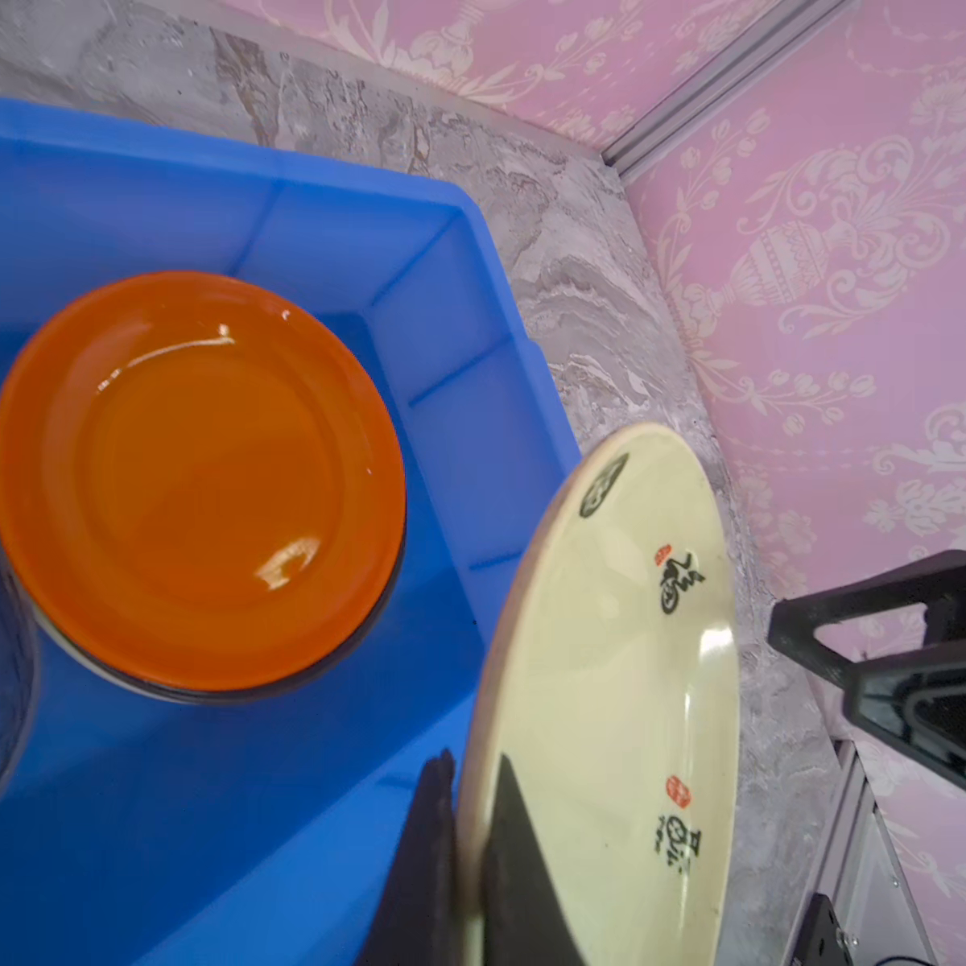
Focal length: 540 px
To get to the cream plate located at [608, 695], does the orange plate located at [200, 488] need to travel up or down in the frame?
down

Is the orange plate located at [200, 488] narrow enough to fit between gripper fingers opened all the way to 300 mm?
Yep.

To sit in the horizontal centre of the image, should the orange plate located at [200, 488] move right or left?
right

Horizontal direction for moving the cream plate located at [608, 695] to the orange plate located at [200, 488]? (left/right)
left

